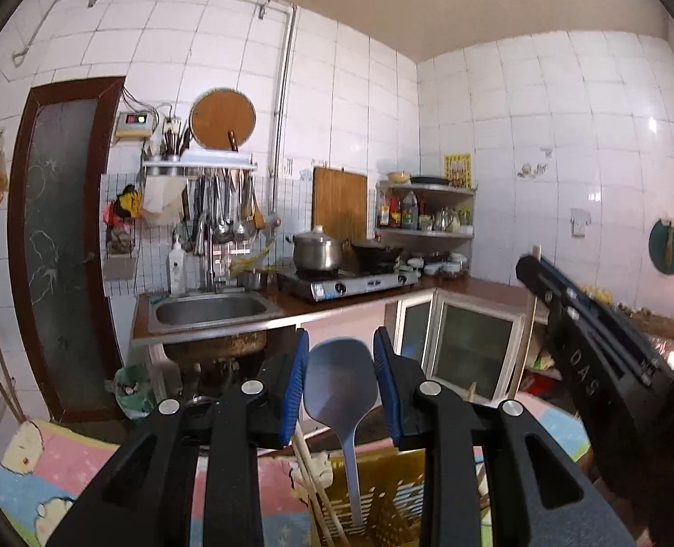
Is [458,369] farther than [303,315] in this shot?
Yes

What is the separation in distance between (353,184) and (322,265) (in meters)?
0.781

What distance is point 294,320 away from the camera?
1009 mm

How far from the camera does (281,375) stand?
88 millimetres

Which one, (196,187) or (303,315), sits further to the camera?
(196,187)

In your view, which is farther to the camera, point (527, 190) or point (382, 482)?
point (527, 190)

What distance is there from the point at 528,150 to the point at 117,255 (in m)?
2.422

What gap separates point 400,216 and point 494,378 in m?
1.261

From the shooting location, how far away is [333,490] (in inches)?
7.30

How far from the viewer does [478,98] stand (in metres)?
1.641

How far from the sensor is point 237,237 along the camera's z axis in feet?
4.328

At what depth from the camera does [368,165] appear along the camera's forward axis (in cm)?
186.5

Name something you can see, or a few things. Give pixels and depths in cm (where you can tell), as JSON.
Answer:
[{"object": "pastel patchwork play mat", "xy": [62, 467]}, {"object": "gas stove", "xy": [354, 281], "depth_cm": 127.3}, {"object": "yellow slotted plastic utensil holder", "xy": [385, 512]}, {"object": "steel sink", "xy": [210, 310], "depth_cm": 101.4}, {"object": "grey-blue plastic rice spoon", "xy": [340, 382], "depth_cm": 10.5}]

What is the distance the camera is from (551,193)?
1361mm

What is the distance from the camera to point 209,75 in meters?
1.096

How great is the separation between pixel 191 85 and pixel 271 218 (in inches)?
34.88

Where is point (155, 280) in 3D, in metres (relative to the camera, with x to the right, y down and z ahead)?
(-0.896, 0.037, 1.163)

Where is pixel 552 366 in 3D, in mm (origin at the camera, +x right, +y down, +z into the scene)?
(1088, 478, 1031)
